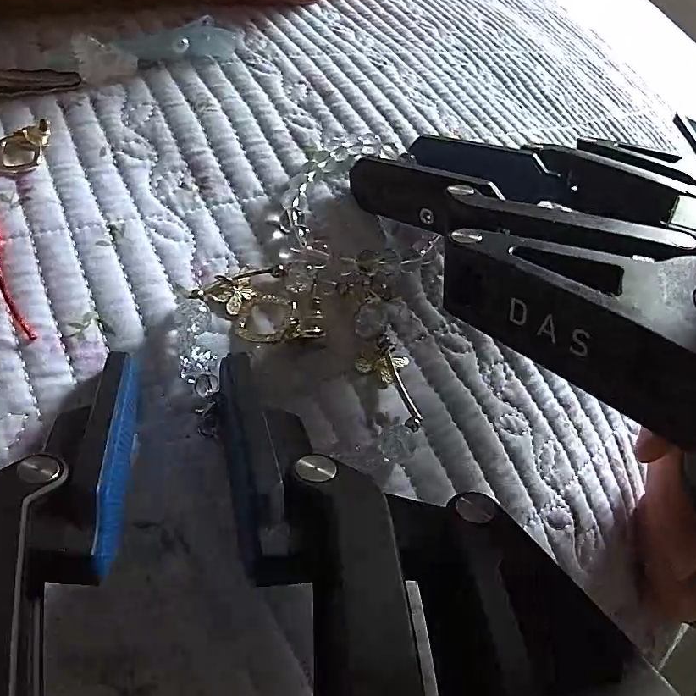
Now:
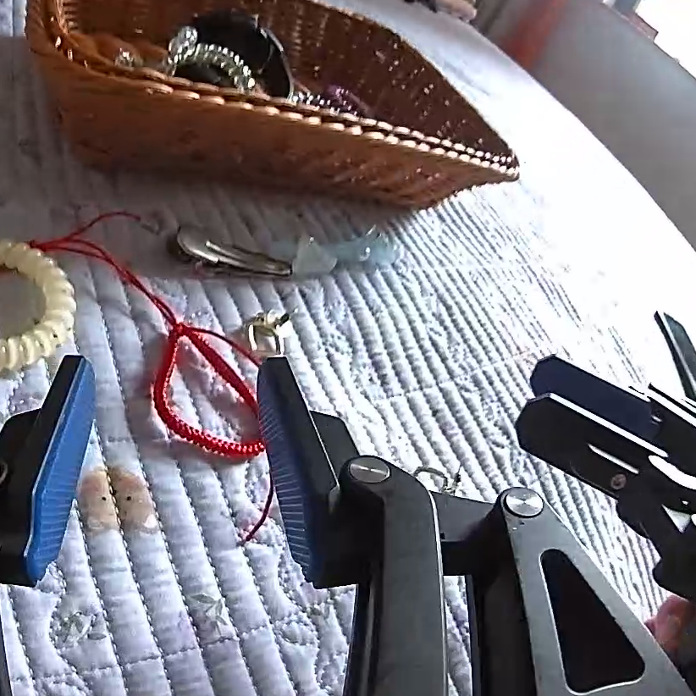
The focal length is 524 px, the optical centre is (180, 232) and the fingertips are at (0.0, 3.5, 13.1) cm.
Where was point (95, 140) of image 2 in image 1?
out of view
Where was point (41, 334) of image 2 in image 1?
out of view
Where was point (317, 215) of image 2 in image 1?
[142, 23]
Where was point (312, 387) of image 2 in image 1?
[78, 198]
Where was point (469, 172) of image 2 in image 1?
out of view
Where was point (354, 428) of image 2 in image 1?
[134, 244]
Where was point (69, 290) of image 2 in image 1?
out of view
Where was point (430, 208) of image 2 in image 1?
[323, 0]
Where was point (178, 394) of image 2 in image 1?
out of view
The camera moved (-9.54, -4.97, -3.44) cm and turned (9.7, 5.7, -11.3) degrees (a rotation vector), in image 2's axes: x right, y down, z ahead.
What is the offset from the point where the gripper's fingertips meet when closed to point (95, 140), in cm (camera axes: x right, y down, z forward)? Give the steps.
In image 1: out of view, so can't triangulate
Estimated depth: about 21.5 cm
Right of the camera = (x - centre x) * depth / focal length = (95 - 180) * 21.5 / 524 = -3.5 cm
Down from the camera = (y - centre y) * depth / focal length = (140 - 232) * 21.5 / 524 = -3.8 cm
From the fingertips = (right, down, depth) - fingertips = (-3.5, -3.8, 21.5) - (0.0, 3.5, 13.1) = (-3.5, -7.3, 8.4) cm
If I closed now, would that point be between the fingertips? no
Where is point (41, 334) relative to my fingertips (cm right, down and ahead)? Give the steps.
In image 1: out of view, so can't triangulate
Estimated depth: about 15.5 cm
Right of the camera: about -4.3 cm
Down from the camera: about 3.1 cm
From the fingertips = (right, down, depth) - fingertips = (-4.3, 3.1, 15.5) - (0.0, 3.5, 13.1) = (-4.3, -0.4, 2.4) cm
If I closed now, would that point be between the fingertips? no
